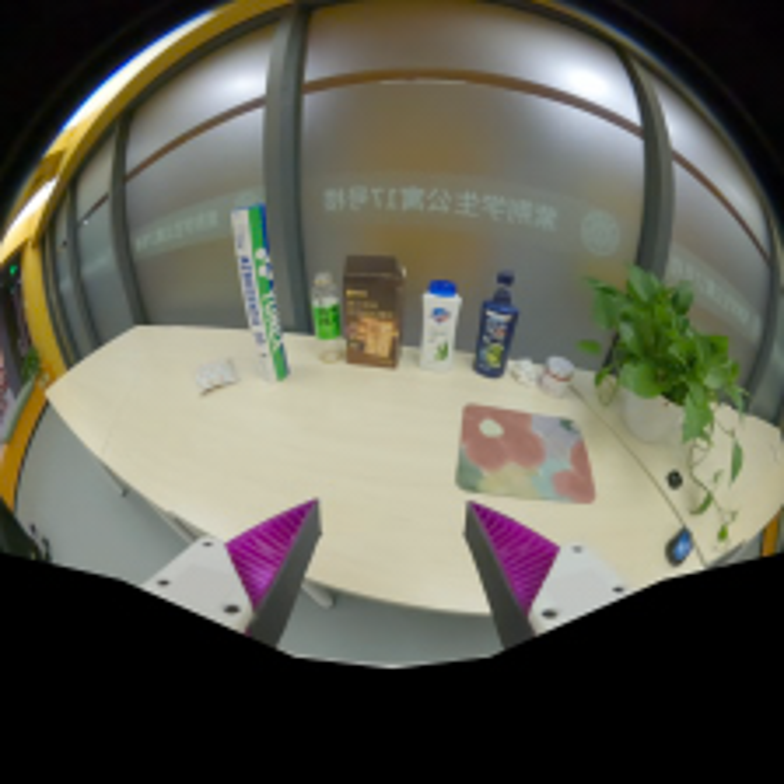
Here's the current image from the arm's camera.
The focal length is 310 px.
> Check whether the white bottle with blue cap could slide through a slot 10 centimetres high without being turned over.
no
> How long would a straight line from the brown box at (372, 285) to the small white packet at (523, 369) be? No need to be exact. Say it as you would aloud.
thirty-nine centimetres
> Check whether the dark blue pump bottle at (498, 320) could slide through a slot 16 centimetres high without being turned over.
no
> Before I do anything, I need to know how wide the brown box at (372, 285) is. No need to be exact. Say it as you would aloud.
twelve centimetres
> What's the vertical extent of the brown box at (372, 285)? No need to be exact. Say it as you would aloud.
twenty-five centimetres
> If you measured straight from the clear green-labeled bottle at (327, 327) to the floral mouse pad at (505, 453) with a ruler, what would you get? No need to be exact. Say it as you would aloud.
forty-six centimetres
